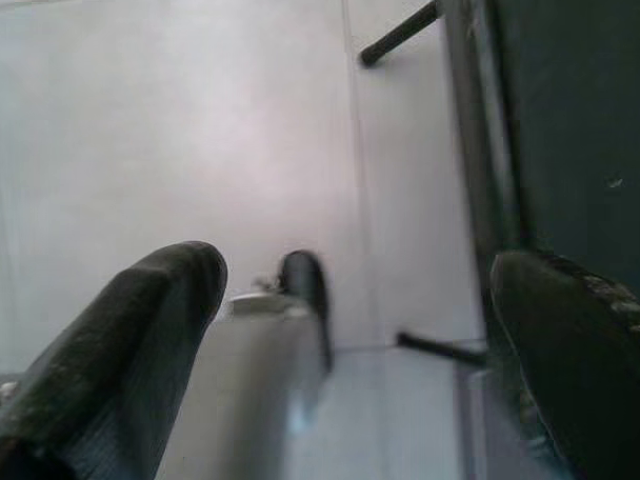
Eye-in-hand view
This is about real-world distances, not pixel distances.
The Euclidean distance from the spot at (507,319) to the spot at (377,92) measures 0.573 metres.
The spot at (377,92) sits 0.618 metres from the camera.
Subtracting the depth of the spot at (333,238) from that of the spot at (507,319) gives -0.539 metres.
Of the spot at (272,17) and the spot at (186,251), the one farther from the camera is the spot at (272,17).
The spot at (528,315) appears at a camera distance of 0.088 metres.
